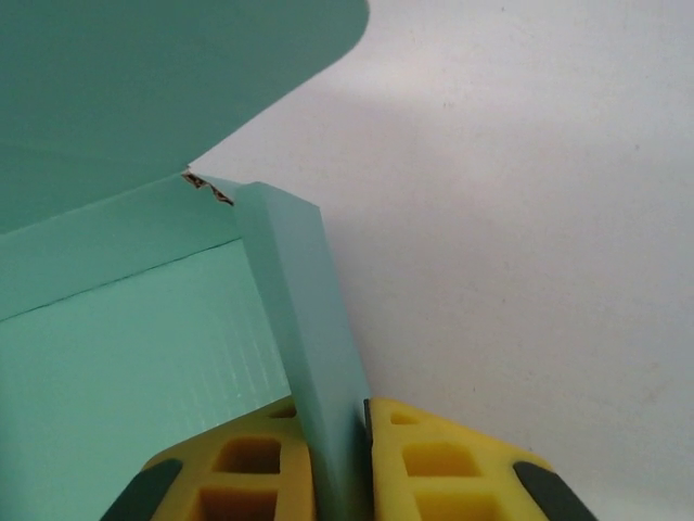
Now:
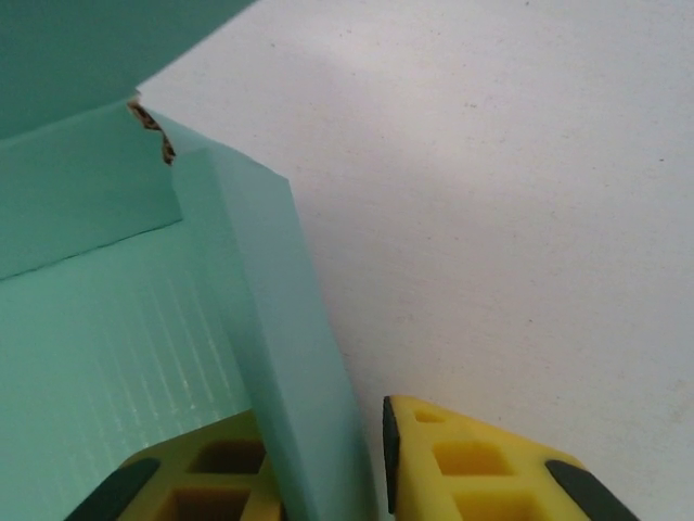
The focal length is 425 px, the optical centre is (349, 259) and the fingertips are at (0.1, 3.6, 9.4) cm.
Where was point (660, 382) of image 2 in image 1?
[636, 364]
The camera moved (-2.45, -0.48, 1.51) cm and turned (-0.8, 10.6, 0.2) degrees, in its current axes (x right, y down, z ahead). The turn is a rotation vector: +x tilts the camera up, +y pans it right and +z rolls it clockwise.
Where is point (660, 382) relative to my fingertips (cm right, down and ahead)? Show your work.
In image 1: (636, 364)
Lens distortion: small
With the camera's turn undone = (636, 364) rotated by (0.8, -10.6, -0.2) degrees = (533, 347)
Shift in x = 533 − 660 = -127 px
Pixels from centre = 533 − 349 = 184 px
Depth = (focal length × move right − pixels from centre × move ahead) / shift = (425 × (-2.45) − 184 × 1.51) / (-127) = (-1041.25 − 277.84) / (-127) = -1319.09 / (-127) = 10.4 cm
Right of the camera = (x − centre x) × depth / focal length = (660 − 349) × 10.4 / 425 = 7.6 cm
Down from the camera = (y − centre y) × depth / focal length = (382 − 259) × 10.4 / 425 = 3.0 cm
Offset = (right, down, depth) − fingertips = (7.6, 3.0, 10.4) − (0.1, 3.6, 9.4) = (7.5, -0.6, 1.0) cm
Between the fingers? no
